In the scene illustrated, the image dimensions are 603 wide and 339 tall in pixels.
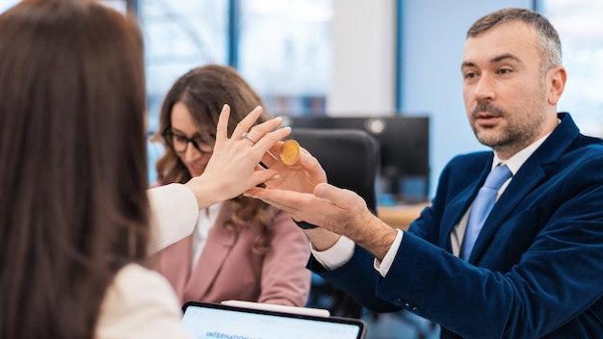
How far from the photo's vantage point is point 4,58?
28.4 inches

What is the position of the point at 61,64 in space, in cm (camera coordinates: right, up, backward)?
(-25, 11, -71)

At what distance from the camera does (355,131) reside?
6.53 ft

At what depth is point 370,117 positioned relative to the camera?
353 centimetres

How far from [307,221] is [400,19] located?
4585 mm

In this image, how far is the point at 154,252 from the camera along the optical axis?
3.08ft

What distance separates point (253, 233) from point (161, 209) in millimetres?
622

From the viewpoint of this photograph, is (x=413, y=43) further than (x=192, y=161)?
Yes

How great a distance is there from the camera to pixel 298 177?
1391 mm

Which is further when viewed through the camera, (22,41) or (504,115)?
(504,115)

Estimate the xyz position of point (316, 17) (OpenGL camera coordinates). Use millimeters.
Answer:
(130, 1317, -5957)

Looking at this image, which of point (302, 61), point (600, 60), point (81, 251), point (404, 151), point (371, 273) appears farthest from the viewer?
point (302, 61)

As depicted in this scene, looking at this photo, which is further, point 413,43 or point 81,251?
point 413,43

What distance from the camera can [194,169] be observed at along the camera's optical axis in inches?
73.4

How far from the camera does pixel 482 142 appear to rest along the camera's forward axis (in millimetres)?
1581

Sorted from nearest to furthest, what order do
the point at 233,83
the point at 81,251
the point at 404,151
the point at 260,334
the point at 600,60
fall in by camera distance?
the point at 81,251, the point at 260,334, the point at 233,83, the point at 404,151, the point at 600,60

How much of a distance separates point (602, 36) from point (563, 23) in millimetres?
299

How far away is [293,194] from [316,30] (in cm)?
489

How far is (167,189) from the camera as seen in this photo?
120 cm

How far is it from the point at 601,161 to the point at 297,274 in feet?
2.41

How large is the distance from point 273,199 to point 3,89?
60 cm

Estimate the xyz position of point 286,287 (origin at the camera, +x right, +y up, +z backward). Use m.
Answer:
(-0.04, -0.28, -1.64)

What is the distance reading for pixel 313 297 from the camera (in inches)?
125
